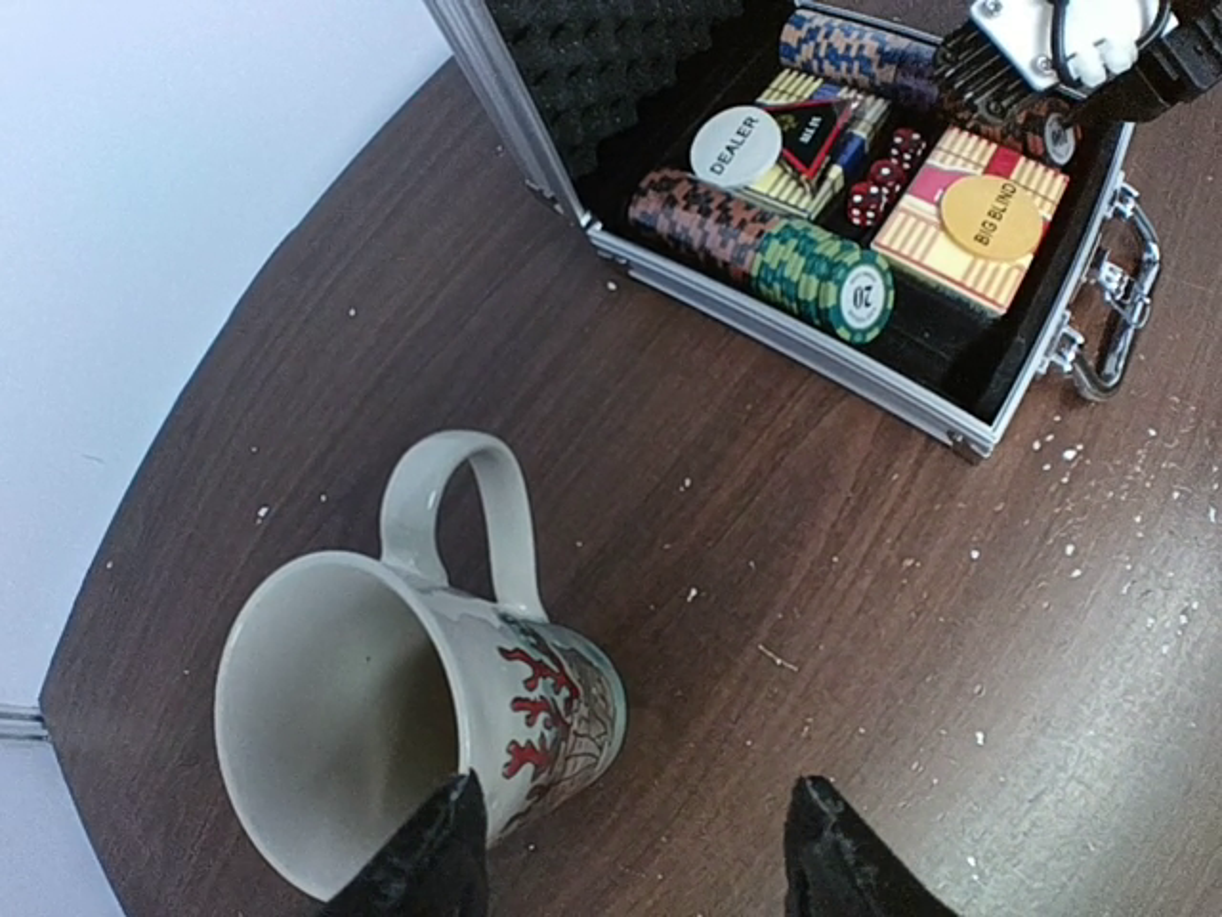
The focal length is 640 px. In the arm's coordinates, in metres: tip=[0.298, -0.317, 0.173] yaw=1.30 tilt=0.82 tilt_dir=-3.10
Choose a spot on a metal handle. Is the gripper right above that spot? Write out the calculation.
Metal handle: at (1127, 291)
Spot straight below the gripper: (762, 741)
Offset right in the image ≈ 0.186 m
Offset up in the image ≈ 0.171 m
Image right, in the arm's axes = (cos(yaw), sin(yaw)) = (cos(1.30), sin(1.30)) = (0.267, 0.964)
Image up, in the arm's axes = (-sin(yaw), cos(yaw)) = (-0.964, 0.267)
Move = offset right × image right + offset up × image up = 0.186 × (0.267, 0.964) + 0.171 × (-0.964, 0.267) = (-0.115, 0.225) m
Goal = tip + move = (0.298, -0.317) + (-0.115, 0.225) = (0.183, -0.092) m
Length of the move = √((-0.115)² + 0.225²) = 0.253 m
Lined up (within 0.02 m)? 0.253 ≥ 0.02, so no
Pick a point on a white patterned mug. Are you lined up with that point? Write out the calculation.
White patterned mug: at (371, 682)
Spot straight below the gripper: (762, 741)
Offset right in the image ≈ -0.128 m
Offset up in the image ≈ 0.020 m
Image right, in the arm's axes = (cos(yaw), sin(yaw)) = (cos(1.30), sin(1.30)) = (0.267, 0.964)
Image up, in the arm's axes = (-sin(yaw), cos(yaw)) = (-0.964, 0.267)
Move = offset right × image right + offset up × image up = -0.128 × (0.267, 0.964) + 0.020 × (-0.964, 0.267) = (-0.053, -0.118) m
Goal = tip + move = (0.298, -0.317) + (-0.053, -0.118) = (0.245, -0.435) m
Length of the move = √((-0.053)² + (-0.118)²) = 0.129 m
Lined up (within 0.02 m)? 0.129 ≥ 0.02, so no
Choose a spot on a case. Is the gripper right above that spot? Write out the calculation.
Case: at (596, 94)
Spot straight below the gripper: (762, 741)
Offset right in the image ≈ -0.040 m
Offset up in the image ≈ 0.269 m
Image right, in the arm's axes = (cos(yaw), sin(yaw)) = (cos(1.30), sin(1.30)) = (0.267, 0.964)
Image up, in the arm's axes = (-sin(yaw), cos(yaw)) = (-0.964, 0.267)
Move = offset right × image right + offset up × image up = -0.040 × (0.267, 0.964) + 0.269 × (-0.964, 0.267) = (-0.270, 0.033) m
Goal = tip + move = (0.298, -0.317) + (-0.270, 0.033) = (0.028, -0.284) m
Length of the move = √((-0.270)² + 0.033²) = 0.272 m
Lined up (within 0.02 m)? 0.272 ≥ 0.02, so no
